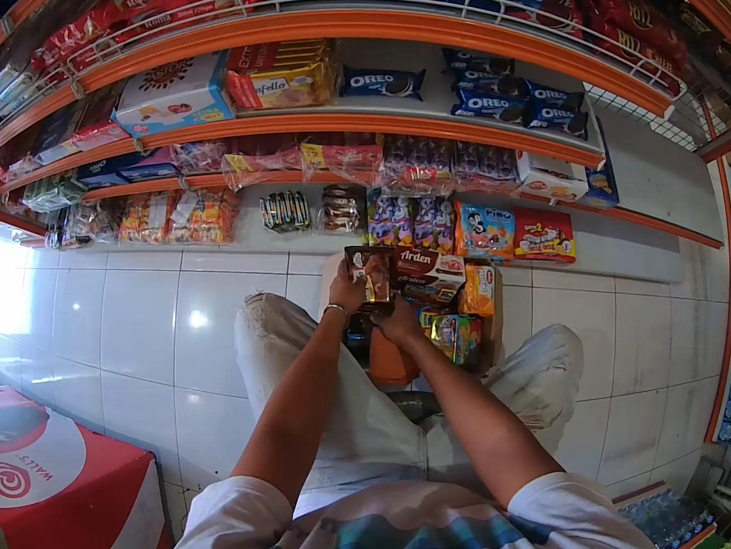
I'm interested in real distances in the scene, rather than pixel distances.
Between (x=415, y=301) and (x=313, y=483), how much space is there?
0.533 m

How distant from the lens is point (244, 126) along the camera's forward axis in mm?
488

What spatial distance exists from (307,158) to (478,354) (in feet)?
1.948

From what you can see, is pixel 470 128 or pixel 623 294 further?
pixel 623 294

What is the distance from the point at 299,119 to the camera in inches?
19.48

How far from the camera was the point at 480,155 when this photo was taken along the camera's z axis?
2.013ft

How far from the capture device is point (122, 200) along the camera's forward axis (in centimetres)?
89.7

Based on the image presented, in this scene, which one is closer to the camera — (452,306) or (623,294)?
(452,306)

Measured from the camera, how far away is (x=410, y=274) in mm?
722

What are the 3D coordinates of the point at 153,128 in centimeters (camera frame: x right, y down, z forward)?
(-37.3, -26.4, 44.7)

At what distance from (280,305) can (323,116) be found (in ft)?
1.094

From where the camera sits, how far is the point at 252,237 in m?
0.937

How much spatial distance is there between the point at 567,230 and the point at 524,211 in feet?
0.537

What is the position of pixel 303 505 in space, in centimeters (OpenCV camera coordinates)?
(-9.4, 33.8, 39.0)

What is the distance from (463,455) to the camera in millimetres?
404

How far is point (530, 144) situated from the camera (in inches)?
20.05

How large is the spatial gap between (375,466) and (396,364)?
234mm

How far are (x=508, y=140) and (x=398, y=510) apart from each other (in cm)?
58.6

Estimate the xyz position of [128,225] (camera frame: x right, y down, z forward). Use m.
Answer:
(-0.769, -0.172, 0.851)

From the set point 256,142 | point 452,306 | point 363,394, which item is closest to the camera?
point 363,394

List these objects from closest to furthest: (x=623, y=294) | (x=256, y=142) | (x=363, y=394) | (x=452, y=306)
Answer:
(x=363, y=394) < (x=256, y=142) < (x=452, y=306) < (x=623, y=294)

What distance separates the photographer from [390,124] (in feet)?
1.710
